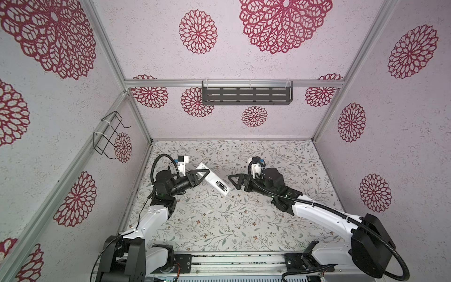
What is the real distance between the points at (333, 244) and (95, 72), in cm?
114.4
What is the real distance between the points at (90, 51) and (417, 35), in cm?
124.3
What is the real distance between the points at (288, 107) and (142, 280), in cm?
109.5
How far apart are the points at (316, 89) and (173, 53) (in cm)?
79.6
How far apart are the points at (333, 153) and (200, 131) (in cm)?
87.9
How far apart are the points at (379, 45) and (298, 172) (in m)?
0.691
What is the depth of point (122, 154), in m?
0.965
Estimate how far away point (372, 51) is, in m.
0.801
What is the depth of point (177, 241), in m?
0.813
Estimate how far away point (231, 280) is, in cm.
71.9
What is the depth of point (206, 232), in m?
0.841
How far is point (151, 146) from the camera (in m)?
1.230
